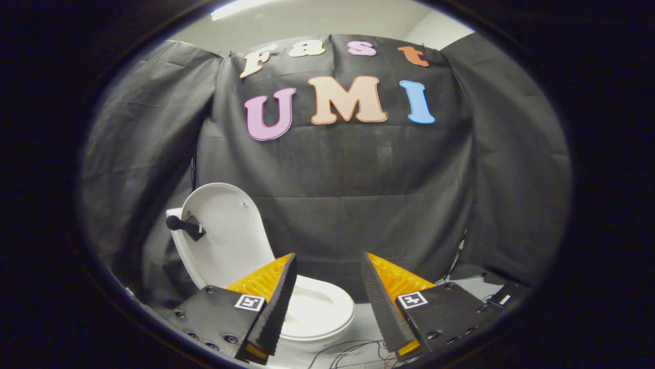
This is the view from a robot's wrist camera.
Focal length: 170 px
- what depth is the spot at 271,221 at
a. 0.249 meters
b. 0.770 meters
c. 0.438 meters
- b
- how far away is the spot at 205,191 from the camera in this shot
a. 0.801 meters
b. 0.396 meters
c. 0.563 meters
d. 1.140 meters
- b
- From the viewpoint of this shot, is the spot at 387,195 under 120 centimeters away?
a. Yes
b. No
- a
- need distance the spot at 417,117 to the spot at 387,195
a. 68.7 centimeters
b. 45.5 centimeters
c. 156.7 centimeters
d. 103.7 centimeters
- b
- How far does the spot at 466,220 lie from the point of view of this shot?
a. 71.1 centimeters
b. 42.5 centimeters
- a
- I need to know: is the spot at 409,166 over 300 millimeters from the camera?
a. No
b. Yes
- b
